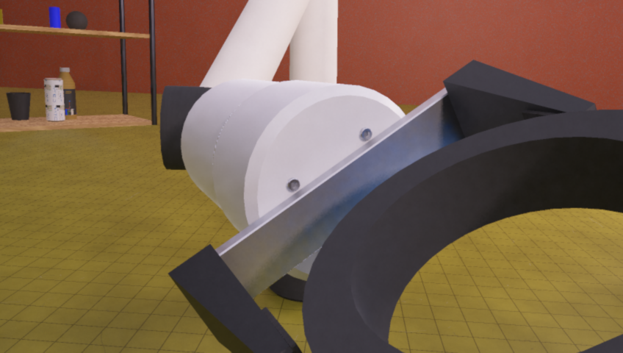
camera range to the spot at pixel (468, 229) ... 16.4 centimetres
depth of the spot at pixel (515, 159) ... 15.1 centimetres
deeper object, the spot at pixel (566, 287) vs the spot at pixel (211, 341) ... the spot at pixel (566, 287)
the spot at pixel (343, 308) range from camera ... 12.3 centimetres
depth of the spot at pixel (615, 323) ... 48.5 centimetres
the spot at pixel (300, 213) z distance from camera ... 18.8 centimetres
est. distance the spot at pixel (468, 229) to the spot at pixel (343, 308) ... 6.0 centimetres
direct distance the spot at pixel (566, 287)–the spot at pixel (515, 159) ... 47.8 centimetres
